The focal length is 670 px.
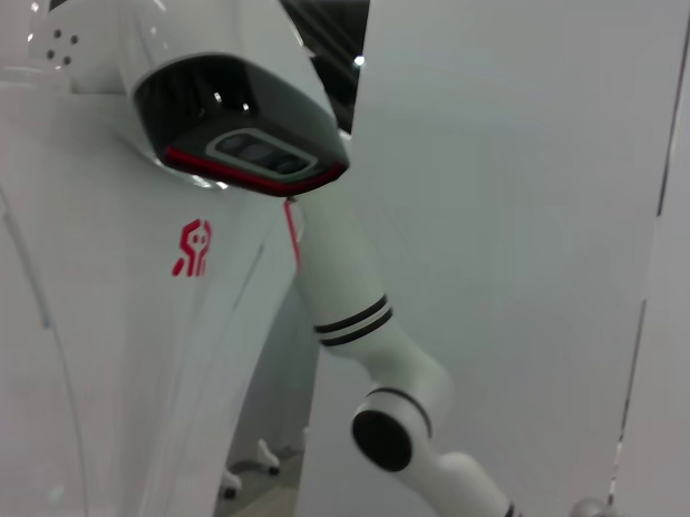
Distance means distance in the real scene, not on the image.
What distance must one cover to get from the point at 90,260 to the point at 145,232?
3.1 centimetres

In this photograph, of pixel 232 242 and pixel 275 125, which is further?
pixel 232 242

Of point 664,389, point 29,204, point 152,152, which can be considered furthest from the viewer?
point 664,389

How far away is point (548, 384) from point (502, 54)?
1.332 ft

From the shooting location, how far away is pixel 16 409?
256mm

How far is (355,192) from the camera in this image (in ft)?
2.90

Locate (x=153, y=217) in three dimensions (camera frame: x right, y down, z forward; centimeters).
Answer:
(-8.4, -1.8, 29.9)

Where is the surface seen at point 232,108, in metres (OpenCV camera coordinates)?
(-0.043, -0.057, 0.260)

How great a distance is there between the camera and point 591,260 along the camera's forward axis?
79.9cm

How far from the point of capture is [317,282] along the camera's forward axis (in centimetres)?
52.6

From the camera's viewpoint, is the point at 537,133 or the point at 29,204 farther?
the point at 537,133

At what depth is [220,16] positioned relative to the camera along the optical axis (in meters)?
0.27

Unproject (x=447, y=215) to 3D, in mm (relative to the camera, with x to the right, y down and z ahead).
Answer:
(129, -54, 848)

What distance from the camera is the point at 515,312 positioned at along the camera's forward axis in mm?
825

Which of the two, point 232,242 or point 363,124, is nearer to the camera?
point 232,242

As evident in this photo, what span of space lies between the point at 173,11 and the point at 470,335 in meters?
0.65

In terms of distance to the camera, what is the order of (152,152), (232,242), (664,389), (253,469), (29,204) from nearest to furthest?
(29,204) → (152,152) → (232,242) → (664,389) → (253,469)

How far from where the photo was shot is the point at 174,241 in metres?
0.31

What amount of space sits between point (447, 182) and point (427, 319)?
176 millimetres

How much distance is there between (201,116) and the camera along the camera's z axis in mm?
257

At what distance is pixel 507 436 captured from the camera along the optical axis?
83.1cm

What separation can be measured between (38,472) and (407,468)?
0.34 metres

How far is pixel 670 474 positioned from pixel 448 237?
0.37 metres
